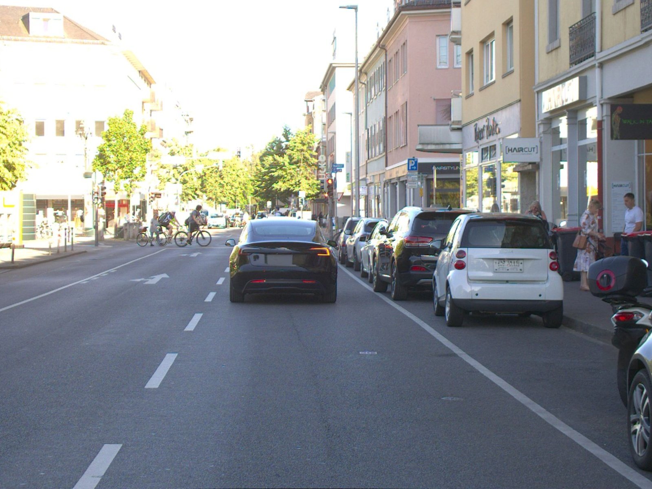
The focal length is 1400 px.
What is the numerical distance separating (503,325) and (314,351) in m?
4.52

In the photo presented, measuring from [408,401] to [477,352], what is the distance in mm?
4208

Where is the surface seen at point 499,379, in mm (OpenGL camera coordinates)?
(1622, -1258, -13115)

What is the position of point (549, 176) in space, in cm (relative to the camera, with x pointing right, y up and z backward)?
(557, 168, -3484)

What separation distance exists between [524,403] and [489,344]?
5.12 metres

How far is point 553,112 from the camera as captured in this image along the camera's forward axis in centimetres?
3476

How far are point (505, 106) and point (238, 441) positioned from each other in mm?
33611

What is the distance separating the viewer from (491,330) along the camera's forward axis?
1863 centimetres

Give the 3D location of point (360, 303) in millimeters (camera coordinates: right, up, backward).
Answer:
(583, -1001, -23946)

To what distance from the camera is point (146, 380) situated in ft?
42.0

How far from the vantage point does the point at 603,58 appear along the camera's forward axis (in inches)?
1123

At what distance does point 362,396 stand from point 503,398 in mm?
1196

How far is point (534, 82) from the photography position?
3733 cm

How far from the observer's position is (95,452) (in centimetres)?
884

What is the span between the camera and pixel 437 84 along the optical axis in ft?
220

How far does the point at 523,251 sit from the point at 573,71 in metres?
14.3

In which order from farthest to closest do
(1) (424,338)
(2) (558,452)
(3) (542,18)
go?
(3) (542,18)
(1) (424,338)
(2) (558,452)

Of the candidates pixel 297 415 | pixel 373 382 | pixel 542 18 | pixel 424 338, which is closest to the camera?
pixel 297 415

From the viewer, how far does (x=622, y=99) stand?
2779cm

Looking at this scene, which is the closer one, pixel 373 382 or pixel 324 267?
pixel 373 382

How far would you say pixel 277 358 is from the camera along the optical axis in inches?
576

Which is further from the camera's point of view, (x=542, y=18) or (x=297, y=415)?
(x=542, y=18)
